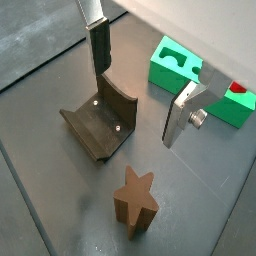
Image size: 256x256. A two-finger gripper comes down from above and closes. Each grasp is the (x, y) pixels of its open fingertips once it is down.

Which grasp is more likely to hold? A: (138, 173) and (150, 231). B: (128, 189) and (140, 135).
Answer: A

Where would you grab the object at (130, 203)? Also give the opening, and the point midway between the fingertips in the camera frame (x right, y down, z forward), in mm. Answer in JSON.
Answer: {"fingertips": [[108, 195], [162, 214]], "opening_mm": 74, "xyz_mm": [13, 77, 208]}

